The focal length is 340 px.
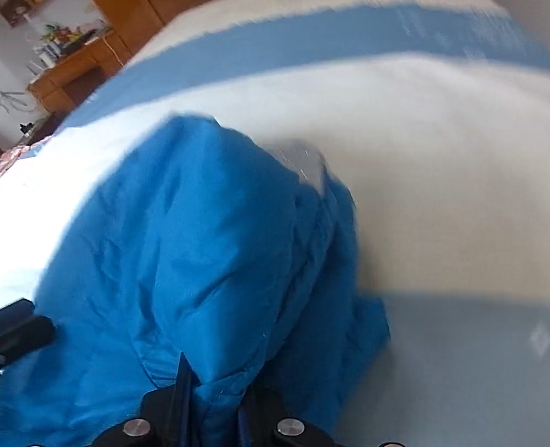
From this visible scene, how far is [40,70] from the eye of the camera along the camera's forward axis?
7.541 feet

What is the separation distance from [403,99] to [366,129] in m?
0.08

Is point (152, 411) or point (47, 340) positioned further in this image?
point (47, 340)

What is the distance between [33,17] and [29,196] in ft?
9.68

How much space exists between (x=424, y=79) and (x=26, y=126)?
286.1 centimetres

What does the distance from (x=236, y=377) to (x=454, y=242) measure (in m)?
0.21

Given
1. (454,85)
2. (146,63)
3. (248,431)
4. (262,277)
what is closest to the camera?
(248,431)

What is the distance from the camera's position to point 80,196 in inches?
17.26

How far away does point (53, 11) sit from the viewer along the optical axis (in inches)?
84.82

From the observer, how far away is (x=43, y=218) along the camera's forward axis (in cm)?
45.1

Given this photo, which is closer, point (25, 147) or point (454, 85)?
point (454, 85)

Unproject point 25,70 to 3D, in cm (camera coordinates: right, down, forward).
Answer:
(-209.7, -149.7, 219.8)

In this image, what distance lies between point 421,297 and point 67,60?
284.3 centimetres

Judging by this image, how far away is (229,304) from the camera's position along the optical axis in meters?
0.10

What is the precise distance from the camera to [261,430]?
7.1 centimetres

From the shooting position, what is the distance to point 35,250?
401 millimetres

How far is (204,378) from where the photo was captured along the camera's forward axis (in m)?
0.09

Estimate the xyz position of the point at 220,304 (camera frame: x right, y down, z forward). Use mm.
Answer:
(-16, 23, 96)

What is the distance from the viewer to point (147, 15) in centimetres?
184.2

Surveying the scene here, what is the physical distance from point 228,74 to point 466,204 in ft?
1.41

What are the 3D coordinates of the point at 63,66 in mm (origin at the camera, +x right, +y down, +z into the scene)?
(-1582, -1339, 2113)

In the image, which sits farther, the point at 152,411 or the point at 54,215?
the point at 54,215

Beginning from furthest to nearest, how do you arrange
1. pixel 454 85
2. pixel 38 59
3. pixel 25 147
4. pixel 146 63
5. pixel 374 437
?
pixel 38 59, pixel 25 147, pixel 146 63, pixel 454 85, pixel 374 437
